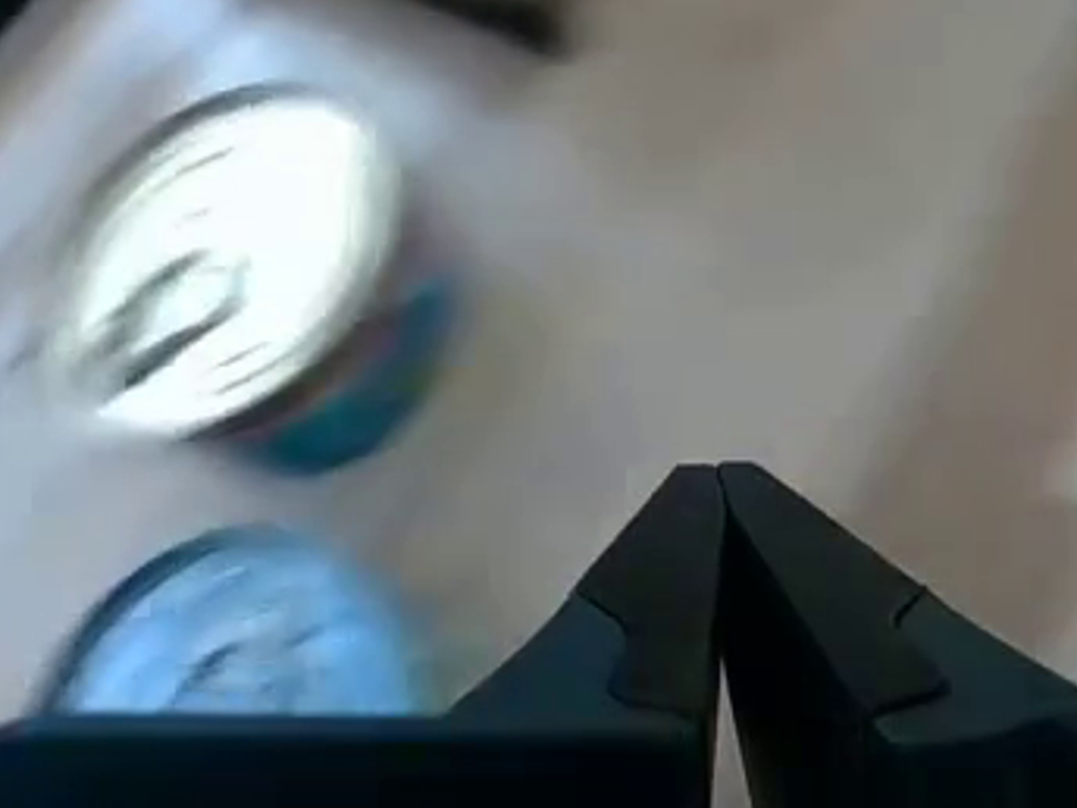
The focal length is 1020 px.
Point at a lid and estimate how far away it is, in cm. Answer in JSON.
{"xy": [233, 239], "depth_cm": 21.4}
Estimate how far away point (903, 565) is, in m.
0.187
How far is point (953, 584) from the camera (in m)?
0.184
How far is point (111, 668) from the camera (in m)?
0.188
